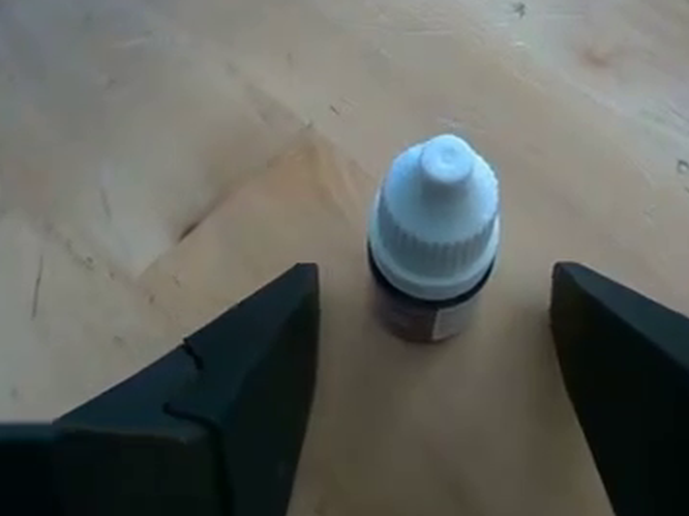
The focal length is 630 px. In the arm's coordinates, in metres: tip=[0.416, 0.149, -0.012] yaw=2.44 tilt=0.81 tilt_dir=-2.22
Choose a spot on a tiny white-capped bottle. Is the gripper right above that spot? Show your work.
Tiny white-capped bottle: at (432, 238)
Where the gripper would land: (449, 299)
Error right in the picture ≈ -0.003 m
Error up in the picture ≈ -0.001 m
Picture right, in the arm's axes = (cos(yaw), sin(yaw)) = (cos(2.44), sin(2.44)) = (-0.764, 0.645)
Picture up, in the arm's axes = (-sin(yaw), cos(yaw)) = (-0.645, -0.764)
Move = error right * picture right + error up * picture up = -0.003 * (-0.764, 0.645) + (-0.001) * (-0.645, -0.764) = (0.003, -0.001) m
New position = tip + move = (0.416, 0.149) + (0.003, -0.001) = (0.419, 0.148) m
Length of the move = sqrt(0.003^2 + (-0.001)^2) = 0.003 m
Lined up (within 0.02 m)? 0.003 < 0.02, so yes
